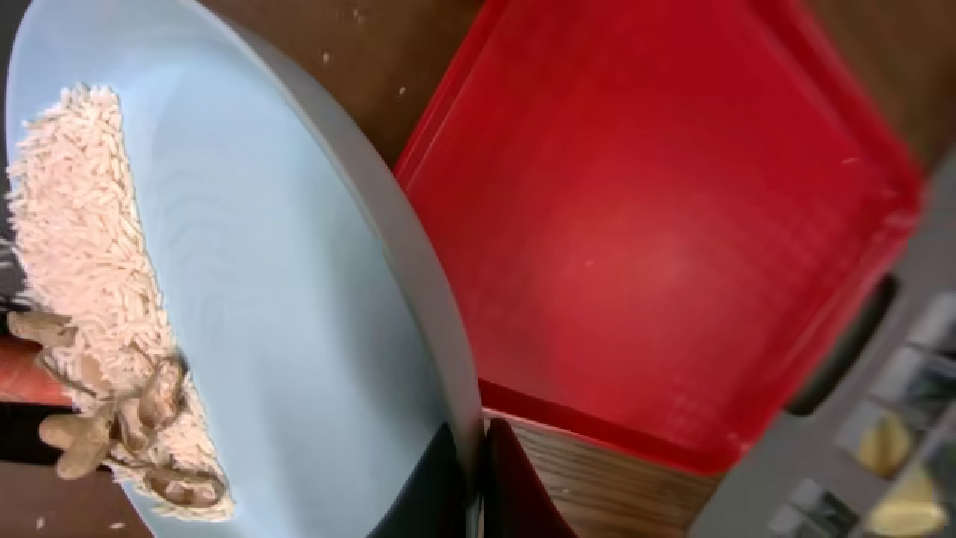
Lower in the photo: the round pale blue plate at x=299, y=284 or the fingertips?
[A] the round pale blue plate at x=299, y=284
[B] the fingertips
[B]
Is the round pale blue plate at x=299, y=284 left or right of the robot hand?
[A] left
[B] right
[A]
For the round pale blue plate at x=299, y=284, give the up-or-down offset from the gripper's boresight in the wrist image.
Up: 0.7 inches.
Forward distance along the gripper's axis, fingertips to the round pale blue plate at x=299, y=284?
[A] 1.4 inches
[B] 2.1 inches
[A]
